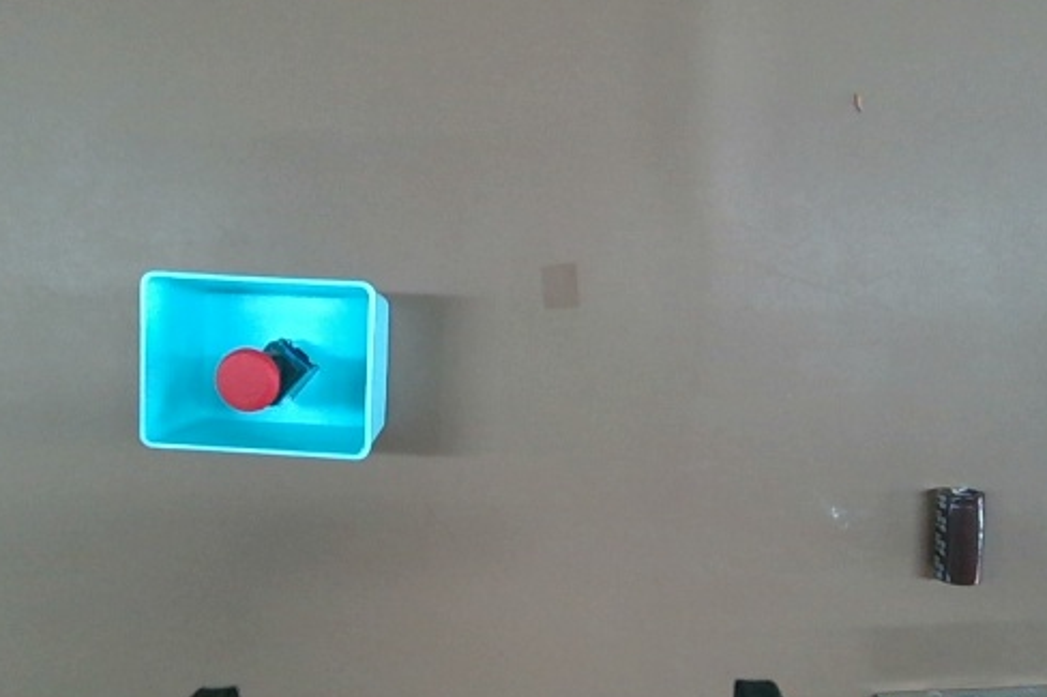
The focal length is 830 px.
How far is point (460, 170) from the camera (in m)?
0.558
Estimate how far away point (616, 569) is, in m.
0.580
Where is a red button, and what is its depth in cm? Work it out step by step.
Pixel: (249, 378)
Opposite edges: (217, 379), (279, 379)
Size in the image = 279 - 217 = 62 px
True size ~ 3.8 cm
Depth = focal length * true size / size in the image = 830 * 3.8 / 62 = 50.9 cm
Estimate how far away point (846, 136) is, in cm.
54.7
